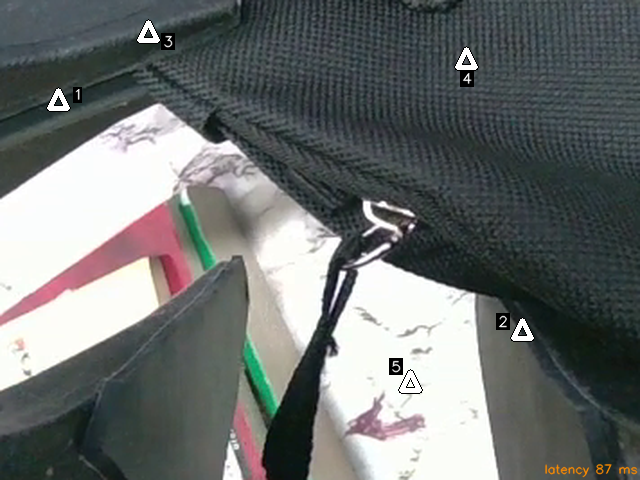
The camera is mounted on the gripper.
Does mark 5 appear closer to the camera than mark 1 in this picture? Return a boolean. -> false
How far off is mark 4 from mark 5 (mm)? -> The 3D distance between mark 5 and mark 4 comes to 132 mm.
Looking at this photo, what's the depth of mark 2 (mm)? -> Mark 2 is at a depth of 102 mm.
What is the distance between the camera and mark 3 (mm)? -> Measured from the camera, mark 3 is 111 mm away.
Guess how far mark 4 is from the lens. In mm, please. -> The range from the camera to mark 4 is 112 mm.
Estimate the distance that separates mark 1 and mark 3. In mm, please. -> Going straight from mark 1 to mark 3 covers 22 mm.
